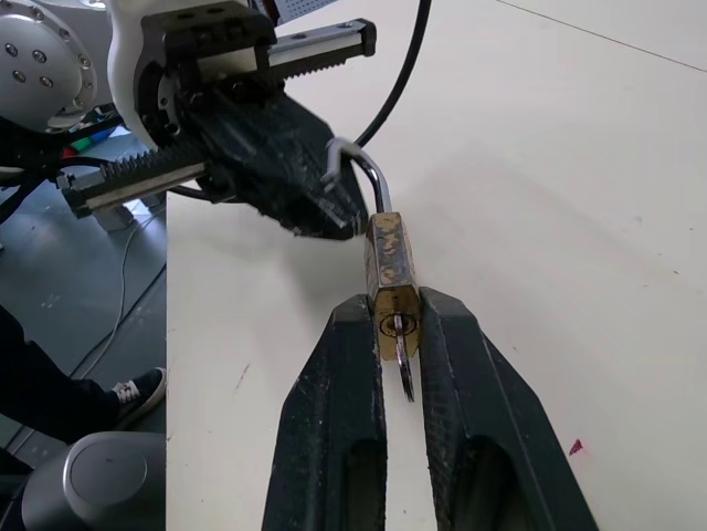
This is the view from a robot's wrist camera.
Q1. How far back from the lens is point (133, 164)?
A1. 138mm

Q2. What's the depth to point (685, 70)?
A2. 279mm

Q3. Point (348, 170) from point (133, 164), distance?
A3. 74mm

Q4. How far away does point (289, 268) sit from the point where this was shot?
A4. 258mm

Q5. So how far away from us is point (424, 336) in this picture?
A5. 84mm

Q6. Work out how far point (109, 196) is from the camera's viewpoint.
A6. 135mm

